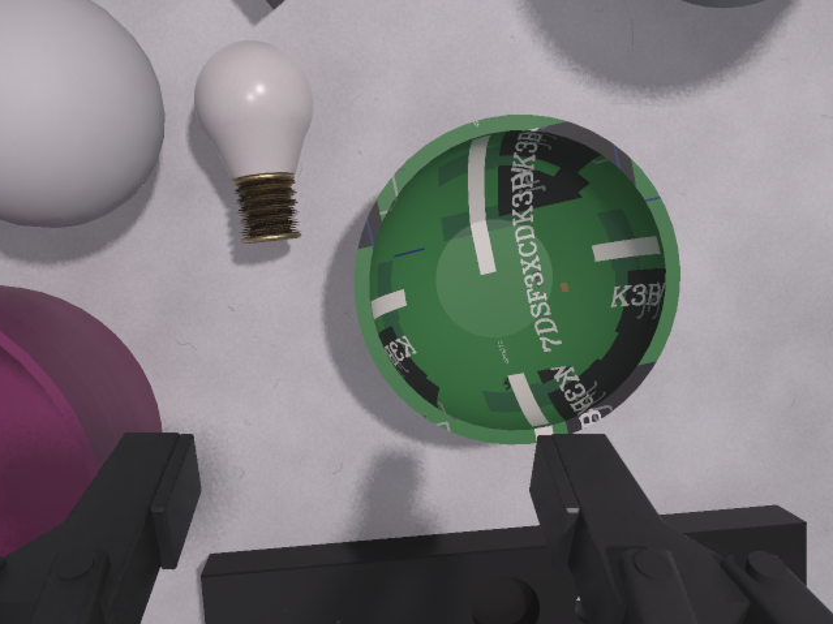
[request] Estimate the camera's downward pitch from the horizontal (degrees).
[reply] 81
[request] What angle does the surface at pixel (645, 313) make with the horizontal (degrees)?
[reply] 72
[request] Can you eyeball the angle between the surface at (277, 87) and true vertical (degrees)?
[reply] 62
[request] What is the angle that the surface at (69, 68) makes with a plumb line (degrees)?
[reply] 54
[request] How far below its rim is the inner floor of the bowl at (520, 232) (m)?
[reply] 0.027
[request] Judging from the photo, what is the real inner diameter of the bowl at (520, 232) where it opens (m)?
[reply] 0.077
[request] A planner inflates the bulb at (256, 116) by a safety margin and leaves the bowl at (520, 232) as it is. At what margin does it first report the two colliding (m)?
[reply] 0.018
